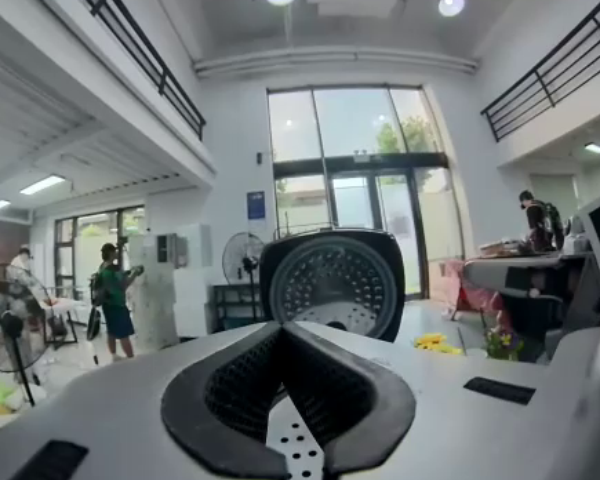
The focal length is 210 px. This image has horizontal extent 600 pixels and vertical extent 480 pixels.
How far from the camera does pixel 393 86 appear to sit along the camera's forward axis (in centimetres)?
383.3

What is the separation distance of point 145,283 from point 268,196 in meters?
2.43

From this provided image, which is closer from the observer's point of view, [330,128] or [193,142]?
[193,142]

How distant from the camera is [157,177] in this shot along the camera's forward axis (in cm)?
316.3

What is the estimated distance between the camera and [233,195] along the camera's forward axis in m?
3.31

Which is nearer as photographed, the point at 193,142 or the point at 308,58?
the point at 193,142

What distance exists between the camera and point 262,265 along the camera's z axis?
374mm

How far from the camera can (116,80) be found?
1034 mm

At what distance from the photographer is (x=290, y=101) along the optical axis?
12.178ft

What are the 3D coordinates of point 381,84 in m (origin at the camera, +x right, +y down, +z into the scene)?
(1.881, -3.372, 3.815)

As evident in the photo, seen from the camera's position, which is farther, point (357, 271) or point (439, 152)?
point (439, 152)

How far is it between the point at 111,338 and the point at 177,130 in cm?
298.1

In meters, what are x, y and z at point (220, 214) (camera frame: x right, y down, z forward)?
(-1.319, -0.413, 3.280)

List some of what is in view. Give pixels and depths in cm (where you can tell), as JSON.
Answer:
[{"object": "lid", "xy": [333, 282], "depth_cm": 38.3}, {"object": "tray", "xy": [301, 455]}, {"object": "fan", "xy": [2, 317]}]

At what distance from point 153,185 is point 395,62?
18.080 feet

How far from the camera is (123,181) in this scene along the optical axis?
2996mm

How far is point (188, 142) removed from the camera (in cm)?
231.7

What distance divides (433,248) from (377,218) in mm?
1254
